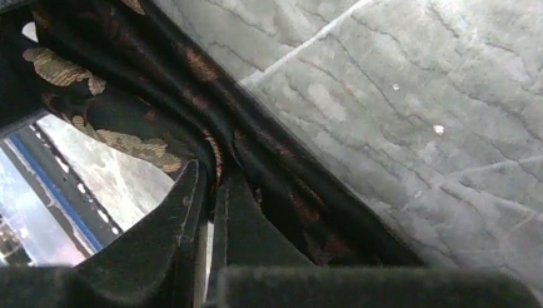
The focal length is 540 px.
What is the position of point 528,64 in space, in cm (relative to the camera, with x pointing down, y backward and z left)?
(-1.3, -7.8, -3.6)

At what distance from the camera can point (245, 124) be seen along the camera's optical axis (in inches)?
5.32

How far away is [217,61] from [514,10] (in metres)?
0.08

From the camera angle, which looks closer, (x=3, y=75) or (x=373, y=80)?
(x=373, y=80)

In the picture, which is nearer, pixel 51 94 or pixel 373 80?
pixel 373 80

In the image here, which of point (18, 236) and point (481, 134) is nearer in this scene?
point (481, 134)

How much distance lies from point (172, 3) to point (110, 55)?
0.075ft

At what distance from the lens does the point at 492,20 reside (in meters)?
0.08

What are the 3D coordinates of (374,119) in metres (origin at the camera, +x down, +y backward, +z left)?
(-0.007, -0.107, -0.020)

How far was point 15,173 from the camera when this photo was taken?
45.0 centimetres

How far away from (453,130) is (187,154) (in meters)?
0.07

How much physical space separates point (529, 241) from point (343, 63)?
4.5 cm

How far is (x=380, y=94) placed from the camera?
0.10 metres

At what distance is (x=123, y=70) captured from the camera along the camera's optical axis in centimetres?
14.1

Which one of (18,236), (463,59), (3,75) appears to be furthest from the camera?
(18,236)

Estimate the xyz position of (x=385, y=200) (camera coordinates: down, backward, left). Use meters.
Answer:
(0.010, -0.119, -0.024)

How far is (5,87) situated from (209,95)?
8.4 cm

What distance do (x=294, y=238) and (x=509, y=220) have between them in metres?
0.05

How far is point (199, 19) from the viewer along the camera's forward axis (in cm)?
13.0

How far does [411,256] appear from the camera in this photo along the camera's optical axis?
4.82 inches

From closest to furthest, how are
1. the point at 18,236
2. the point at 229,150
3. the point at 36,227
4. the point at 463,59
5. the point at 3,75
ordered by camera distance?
the point at 463,59 → the point at 229,150 → the point at 3,75 → the point at 36,227 → the point at 18,236

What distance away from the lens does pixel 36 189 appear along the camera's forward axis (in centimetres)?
40.7

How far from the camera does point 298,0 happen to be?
0.10 meters
